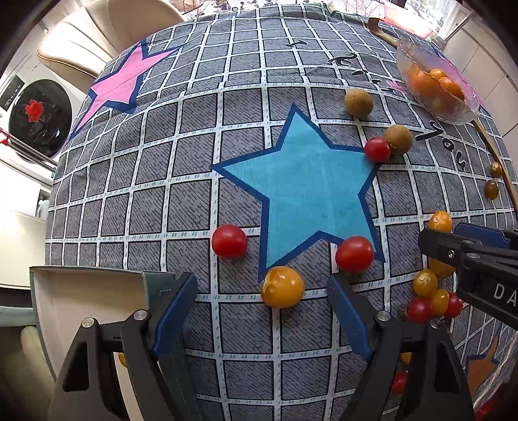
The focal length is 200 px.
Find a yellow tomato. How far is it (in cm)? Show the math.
Position in the image: (283, 285)
Opposite edges: (273, 307), (292, 268)
Size in the image = sqrt((292 - 273)^2 + (307 - 268)^2) = 43 px
Real size ≈ 2.4 cm
Distance = focal length * real size / size in the image = 200 * 2.4 / 43 = 11.2 cm
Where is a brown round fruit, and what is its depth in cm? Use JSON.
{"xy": [358, 101], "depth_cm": 12.5}
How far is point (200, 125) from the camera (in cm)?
15.3
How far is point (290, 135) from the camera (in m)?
0.143
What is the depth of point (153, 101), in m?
0.169
